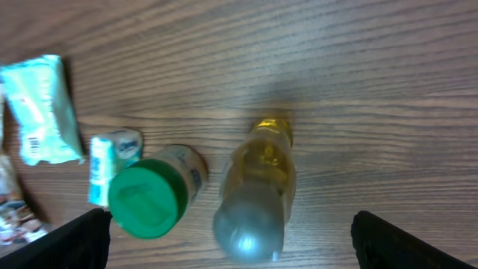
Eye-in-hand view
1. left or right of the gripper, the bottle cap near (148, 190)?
I'd say left.
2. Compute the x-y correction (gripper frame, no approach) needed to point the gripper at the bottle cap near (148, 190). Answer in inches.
Go 2.9 inches to the left and 2.2 inches down.
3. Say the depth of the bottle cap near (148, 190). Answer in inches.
It's 7.9 inches away.
